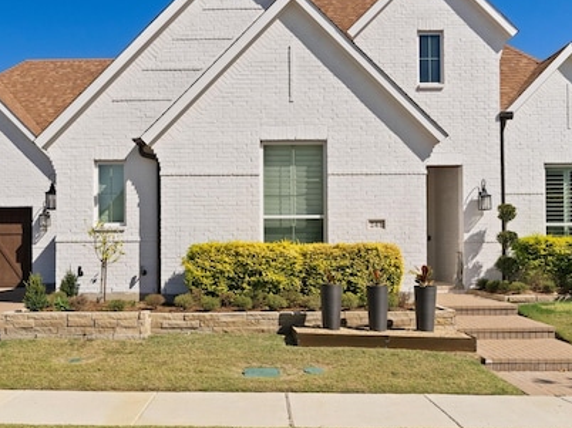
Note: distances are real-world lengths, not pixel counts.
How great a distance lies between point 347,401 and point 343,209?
20.2 feet

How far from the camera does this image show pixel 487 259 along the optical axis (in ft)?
47.8

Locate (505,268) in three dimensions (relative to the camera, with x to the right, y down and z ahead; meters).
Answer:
(5.67, 1.42, 13.95)

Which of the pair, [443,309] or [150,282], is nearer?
[443,309]

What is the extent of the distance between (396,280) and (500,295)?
10.9ft

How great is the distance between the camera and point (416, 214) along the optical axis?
38.8 feet

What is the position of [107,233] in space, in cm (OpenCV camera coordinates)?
(-434, 49, 1238)

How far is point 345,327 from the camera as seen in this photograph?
945 cm

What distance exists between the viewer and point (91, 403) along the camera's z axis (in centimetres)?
579

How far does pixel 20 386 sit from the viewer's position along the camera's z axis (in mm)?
6421

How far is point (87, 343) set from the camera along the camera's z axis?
8749 millimetres

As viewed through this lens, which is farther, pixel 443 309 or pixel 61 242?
pixel 61 242

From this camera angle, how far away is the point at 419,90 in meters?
14.7

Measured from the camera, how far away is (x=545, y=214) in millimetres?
14791

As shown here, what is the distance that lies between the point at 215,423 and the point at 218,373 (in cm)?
193

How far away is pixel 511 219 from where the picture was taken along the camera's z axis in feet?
47.3

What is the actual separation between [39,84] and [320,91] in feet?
42.1

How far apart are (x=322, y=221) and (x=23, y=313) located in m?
6.45

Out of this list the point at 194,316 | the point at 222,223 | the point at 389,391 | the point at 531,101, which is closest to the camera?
the point at 389,391

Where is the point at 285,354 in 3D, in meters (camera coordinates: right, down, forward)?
(-0.02, 2.24, 8.23)

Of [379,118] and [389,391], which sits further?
[379,118]

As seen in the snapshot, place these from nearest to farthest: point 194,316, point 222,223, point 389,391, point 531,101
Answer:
point 389,391
point 194,316
point 222,223
point 531,101

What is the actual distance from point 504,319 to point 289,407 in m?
6.48
